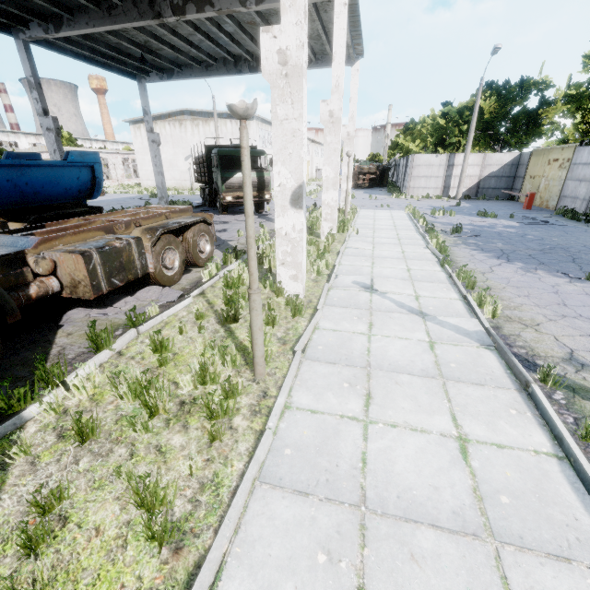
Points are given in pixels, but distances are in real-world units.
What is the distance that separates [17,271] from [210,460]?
4.12 metres

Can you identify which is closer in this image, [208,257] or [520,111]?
[208,257]

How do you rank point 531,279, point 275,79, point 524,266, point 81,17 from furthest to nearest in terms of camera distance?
point 81,17 → point 524,266 → point 531,279 → point 275,79

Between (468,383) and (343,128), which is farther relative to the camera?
(343,128)

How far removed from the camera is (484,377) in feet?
13.6

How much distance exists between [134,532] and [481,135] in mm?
33282

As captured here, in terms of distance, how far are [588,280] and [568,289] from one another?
1.16 metres

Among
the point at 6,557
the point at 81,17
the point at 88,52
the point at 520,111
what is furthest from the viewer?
the point at 520,111

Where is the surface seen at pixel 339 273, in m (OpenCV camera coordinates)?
(1.25, -0.61, 8.24)

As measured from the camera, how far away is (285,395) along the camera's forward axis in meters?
3.70

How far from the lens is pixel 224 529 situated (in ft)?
7.53

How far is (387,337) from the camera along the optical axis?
512 centimetres

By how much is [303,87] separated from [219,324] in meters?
4.47

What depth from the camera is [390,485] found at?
9.02 ft

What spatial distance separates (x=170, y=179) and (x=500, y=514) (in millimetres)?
42972

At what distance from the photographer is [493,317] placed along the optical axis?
18.6ft

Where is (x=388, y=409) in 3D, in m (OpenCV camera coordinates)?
(1.13, 1.39, 3.57)

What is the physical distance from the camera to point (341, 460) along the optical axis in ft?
9.80

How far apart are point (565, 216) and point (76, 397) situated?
22552 mm

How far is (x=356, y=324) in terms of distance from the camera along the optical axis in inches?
218

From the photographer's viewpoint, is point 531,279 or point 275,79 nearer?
point 275,79

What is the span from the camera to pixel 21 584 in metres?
2.11

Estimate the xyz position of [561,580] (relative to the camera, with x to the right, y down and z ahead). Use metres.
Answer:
(1.91, 2.04, 2.11)
